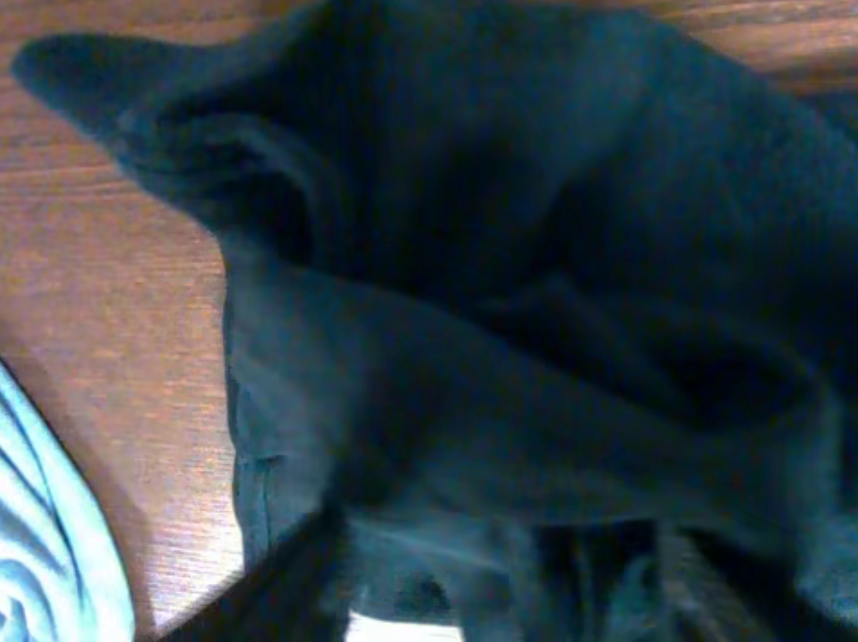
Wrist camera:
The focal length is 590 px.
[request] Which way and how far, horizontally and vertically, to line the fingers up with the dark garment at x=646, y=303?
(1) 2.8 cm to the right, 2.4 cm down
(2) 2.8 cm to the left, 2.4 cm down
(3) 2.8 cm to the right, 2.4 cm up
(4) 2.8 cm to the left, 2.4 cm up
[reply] (3) 2.8 cm to the right, 2.4 cm up
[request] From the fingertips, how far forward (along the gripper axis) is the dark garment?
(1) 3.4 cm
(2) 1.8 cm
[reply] (1) 3.4 cm
